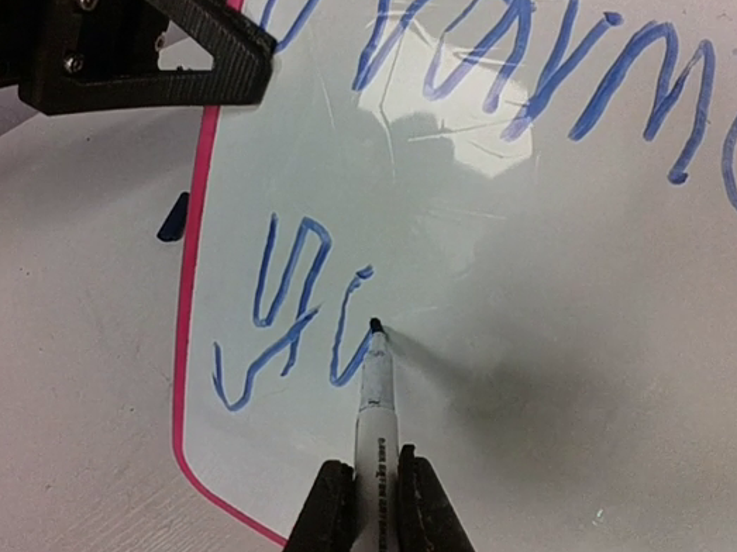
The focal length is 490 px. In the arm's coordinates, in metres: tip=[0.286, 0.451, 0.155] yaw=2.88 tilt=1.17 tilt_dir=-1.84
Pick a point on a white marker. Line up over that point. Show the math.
White marker: at (376, 406)
Going straight down, the gripper lands at: (382, 478)
Error right in the image ≈ -0.001 m
Error up in the image ≈ 0.018 m
Image right, in the arm's axes = (cos(yaw), sin(yaw)) = (cos(2.88), sin(2.88)) = (-0.966, 0.259)
Image up, in the arm's axes = (-sin(yaw), cos(yaw)) = (-0.259, -0.966)
Move = error right · image right + error up · image up = -0.001 · (-0.966, 0.259) + 0.018 · (-0.259, -0.966) = (-0.004, -0.018) m
New position = tip + move = (0.286, 0.451) + (-0.004, -0.018) = (0.282, 0.433) m
Distance to move = √((-0.004)² + (-0.018)²) = 0.018 m
Lined up already (within 0.02 m)? 0.018 < 0.02, so yes
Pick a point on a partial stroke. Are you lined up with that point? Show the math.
Partial stroke: at (298, 325)
Going straight down, the gripper lands at: (382, 478)
Error right in the image ≈ -0.025 m
Error up in the image ≈ 0.055 m
Image right, in the arm's axes = (cos(yaw), sin(yaw)) = (cos(2.88), sin(2.88)) = (-0.966, 0.259)
Image up, in the arm's axes = (-sin(yaw), cos(yaw)) = (-0.259, -0.966)
Move = error right · image right + error up · image up = -0.025 · (-0.966, 0.259) + 0.055 · (-0.259, -0.966) = (0.010, -0.060) m
New position = tip + move = (0.286, 0.451) + (0.010, -0.060) = (0.296, 0.391) m
Distance to move = √(0.010² + (-0.060)²) = 0.061 m
Lined up (within 0.02 m)? 0.061 ≥ 0.02, so no
